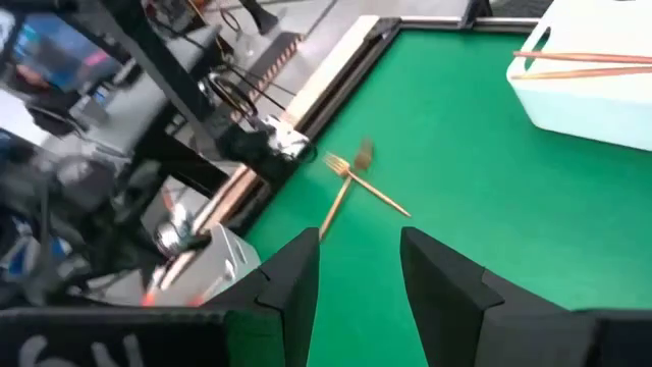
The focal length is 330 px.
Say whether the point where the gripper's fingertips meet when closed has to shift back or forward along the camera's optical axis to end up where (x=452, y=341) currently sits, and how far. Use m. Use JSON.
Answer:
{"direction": "back", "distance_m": 0.039}

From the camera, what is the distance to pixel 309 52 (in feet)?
9.123

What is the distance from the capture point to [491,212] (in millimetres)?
374

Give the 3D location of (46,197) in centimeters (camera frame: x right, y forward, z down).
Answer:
(-30.4, 35.0, 1.3)

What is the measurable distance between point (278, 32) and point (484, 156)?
3426 millimetres

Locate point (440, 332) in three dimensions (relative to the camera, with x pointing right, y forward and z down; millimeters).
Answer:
(26, 77, 34)

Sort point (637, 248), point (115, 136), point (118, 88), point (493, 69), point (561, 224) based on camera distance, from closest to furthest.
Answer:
point (637, 248) → point (561, 224) → point (493, 69) → point (115, 136) → point (118, 88)

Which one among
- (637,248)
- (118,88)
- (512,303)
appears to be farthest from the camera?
(118,88)

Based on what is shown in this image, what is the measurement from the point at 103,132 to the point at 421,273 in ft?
4.335

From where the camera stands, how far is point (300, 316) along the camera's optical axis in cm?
7.3

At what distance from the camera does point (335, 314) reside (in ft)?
1.389

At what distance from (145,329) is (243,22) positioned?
4.625 m

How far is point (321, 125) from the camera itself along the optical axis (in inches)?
25.02

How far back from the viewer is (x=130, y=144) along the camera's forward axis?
0.871 meters

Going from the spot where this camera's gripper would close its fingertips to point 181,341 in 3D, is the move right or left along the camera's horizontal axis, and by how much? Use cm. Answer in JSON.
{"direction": "left", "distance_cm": 2.6}

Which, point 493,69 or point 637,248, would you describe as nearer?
point 637,248

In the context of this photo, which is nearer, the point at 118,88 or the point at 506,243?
the point at 506,243

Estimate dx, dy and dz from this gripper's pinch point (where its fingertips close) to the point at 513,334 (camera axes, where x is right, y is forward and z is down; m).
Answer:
(0.018, -0.059, 0.005)

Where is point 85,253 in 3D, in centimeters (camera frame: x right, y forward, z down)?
(-27.3, 36.4, 7.6)

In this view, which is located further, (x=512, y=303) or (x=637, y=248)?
(x=637, y=248)

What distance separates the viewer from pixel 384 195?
476 millimetres

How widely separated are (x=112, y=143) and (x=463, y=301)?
3.707ft

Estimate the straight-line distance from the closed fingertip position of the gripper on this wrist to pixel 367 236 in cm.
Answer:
35.5

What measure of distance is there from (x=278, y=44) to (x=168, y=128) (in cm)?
258.9

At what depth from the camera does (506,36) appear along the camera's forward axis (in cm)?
49.1

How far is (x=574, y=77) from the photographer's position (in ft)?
1.085
